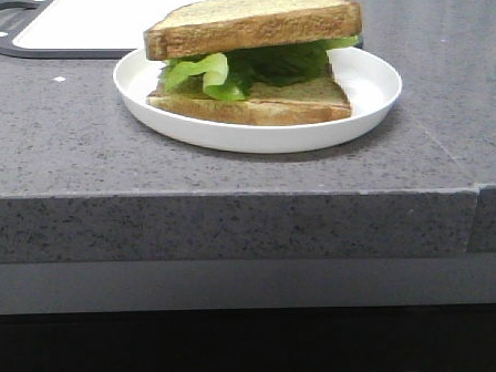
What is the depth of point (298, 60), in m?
0.342
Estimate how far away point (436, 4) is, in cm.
89.9
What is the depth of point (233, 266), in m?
0.303
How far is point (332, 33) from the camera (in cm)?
28.1
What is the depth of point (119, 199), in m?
0.262
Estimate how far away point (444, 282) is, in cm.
31.3
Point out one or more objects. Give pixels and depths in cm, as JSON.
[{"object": "green lettuce leaf", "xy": [309, 64], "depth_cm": 34.0}, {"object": "white round plate", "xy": [369, 80], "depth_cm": 37.6}]
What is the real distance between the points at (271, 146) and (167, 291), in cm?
10.3
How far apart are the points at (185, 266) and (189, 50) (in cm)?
11.9
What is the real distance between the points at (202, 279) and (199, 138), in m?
0.081
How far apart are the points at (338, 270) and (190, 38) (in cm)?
15.4
